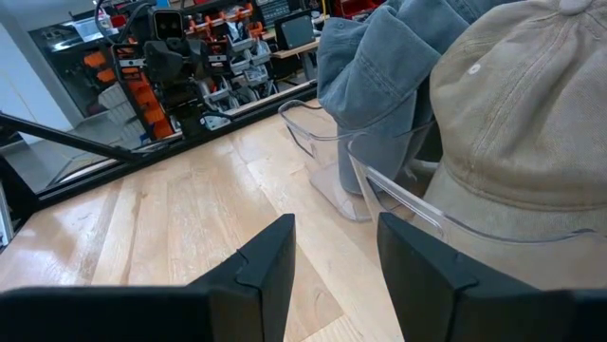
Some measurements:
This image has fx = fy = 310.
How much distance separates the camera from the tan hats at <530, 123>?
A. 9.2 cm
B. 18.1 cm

B

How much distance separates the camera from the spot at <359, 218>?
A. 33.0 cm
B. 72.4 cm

A

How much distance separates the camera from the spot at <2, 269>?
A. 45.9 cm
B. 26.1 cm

A

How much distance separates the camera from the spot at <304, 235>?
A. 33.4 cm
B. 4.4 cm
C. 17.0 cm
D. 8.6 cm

A

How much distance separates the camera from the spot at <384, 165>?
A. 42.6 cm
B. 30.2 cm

B

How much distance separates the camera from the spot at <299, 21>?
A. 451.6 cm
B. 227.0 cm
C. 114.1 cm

B

